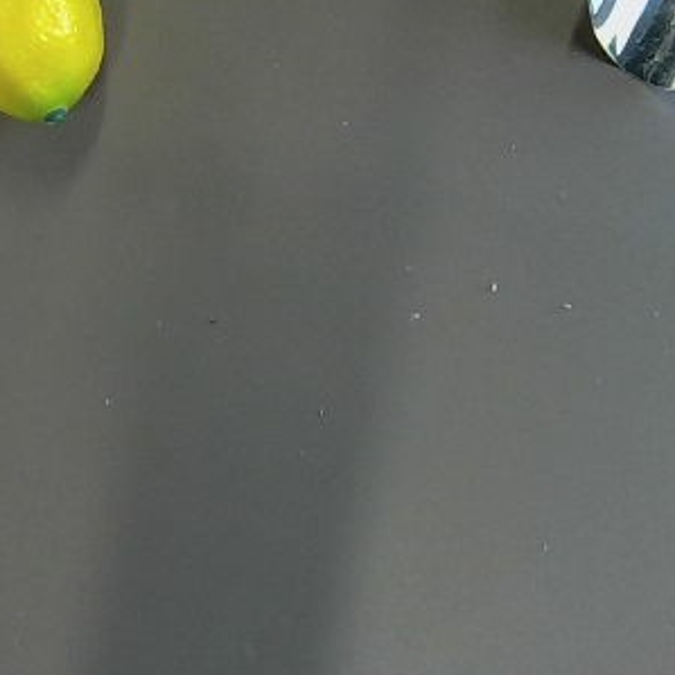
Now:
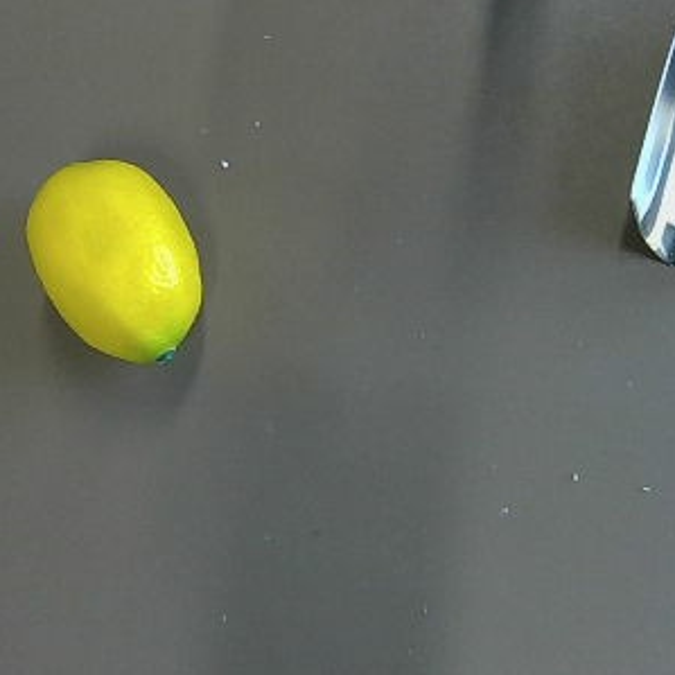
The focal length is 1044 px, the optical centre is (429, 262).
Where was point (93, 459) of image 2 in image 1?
out of view
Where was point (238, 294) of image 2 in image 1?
[145, 59]
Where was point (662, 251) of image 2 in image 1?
[615, 53]
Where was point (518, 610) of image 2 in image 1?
[418, 418]
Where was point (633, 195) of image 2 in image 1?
out of view
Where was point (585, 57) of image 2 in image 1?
out of view
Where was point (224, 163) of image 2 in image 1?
out of view
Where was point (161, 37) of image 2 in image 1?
out of view
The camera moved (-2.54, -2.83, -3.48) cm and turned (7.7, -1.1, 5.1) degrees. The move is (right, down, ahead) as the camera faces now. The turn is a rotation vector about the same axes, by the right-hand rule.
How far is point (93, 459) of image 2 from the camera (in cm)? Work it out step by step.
Same point in image 1: out of view, so can't triangulate
Depth ≈ 45.0 cm
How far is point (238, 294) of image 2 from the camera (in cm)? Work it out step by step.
Same point in image 1: (145, 59)
Lens distortion: small
Corrected for the turn = (145, 59) rotated by (-7.7, 1.1, -5.1) degrees = (160, 227)
Shift in x = 160 - 238 = -78 px
Pixels from centre = 160 - 429 = -269 px
Depth = (focal length * move right - pixels from centre * move ahead) / shift = (1044 * (-2.54) - (-269) * (-3.48)) / (-78) = (-2651.76 - 936.12) / (-78) = -3587.88 / (-78) = 46.0 cm
